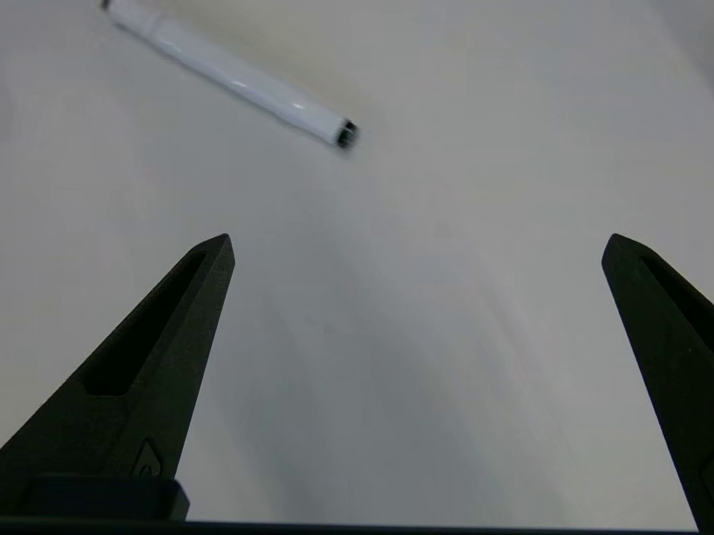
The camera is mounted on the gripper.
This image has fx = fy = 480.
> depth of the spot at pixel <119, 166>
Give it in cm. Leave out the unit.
26.4
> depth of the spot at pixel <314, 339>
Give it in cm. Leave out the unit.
24.3
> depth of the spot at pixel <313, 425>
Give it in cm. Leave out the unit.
23.5
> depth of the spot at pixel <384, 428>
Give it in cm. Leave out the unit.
23.3
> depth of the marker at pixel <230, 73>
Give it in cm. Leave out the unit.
26.8
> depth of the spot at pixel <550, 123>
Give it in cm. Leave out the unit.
25.9
